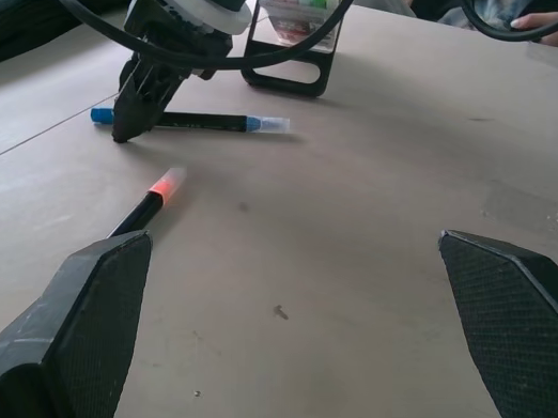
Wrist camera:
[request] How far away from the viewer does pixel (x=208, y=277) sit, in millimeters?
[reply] Pixel (x=208, y=277) sits about 202 mm away.
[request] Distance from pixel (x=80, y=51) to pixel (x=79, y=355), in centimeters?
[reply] Roughly 42.6 cm.
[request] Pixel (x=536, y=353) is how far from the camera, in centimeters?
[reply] I'd say 6.9 cm.
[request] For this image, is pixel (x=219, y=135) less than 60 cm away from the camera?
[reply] Yes.
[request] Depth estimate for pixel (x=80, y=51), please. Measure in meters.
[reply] About 0.410 m from the camera.
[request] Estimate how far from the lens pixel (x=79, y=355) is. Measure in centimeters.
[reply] I'd estimate 6.1 cm.
